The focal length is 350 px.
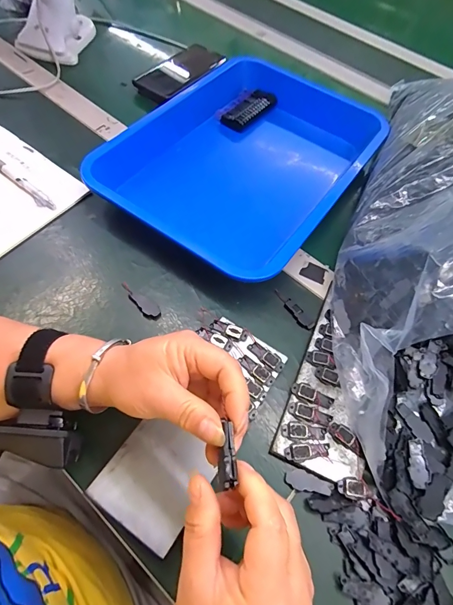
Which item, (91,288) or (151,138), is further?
(151,138)

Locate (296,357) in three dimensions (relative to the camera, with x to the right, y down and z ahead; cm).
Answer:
(7.0, 5.6, 35.6)

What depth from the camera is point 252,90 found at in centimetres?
57.6

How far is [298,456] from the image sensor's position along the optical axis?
0.304 metres

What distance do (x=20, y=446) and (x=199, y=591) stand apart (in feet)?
0.579

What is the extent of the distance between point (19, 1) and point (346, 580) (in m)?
1.003

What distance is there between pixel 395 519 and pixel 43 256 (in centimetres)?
42.8

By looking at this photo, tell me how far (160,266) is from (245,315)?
0.113 metres

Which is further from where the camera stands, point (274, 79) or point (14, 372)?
point (274, 79)

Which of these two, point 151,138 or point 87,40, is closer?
point 151,138

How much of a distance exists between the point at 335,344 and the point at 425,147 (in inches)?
9.12

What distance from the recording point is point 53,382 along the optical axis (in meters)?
0.256

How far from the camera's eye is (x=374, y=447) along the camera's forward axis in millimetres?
304

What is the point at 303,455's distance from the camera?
0.304 meters

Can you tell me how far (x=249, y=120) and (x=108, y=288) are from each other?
1.098ft

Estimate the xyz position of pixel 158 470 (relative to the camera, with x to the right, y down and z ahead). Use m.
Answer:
(-0.057, 0.142, 0.292)

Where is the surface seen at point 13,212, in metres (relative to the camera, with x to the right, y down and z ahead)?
(-0.285, -0.119, 0.471)

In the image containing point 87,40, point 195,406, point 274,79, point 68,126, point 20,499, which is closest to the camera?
point 195,406

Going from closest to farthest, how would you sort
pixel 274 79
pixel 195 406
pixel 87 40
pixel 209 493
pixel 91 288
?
pixel 209 493, pixel 195 406, pixel 91 288, pixel 274 79, pixel 87 40

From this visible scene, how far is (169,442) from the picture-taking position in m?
0.304

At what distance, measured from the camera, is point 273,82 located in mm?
562

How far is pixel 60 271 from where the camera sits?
0.392 meters

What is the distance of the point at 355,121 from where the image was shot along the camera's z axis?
522mm
